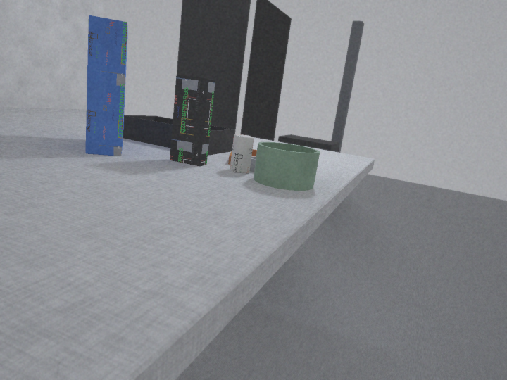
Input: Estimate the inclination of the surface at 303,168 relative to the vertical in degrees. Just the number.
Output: 1
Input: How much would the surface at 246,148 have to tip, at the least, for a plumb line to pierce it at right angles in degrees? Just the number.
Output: 90
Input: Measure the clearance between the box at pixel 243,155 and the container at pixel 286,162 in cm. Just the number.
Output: 1.7
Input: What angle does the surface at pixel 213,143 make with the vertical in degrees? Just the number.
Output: 0
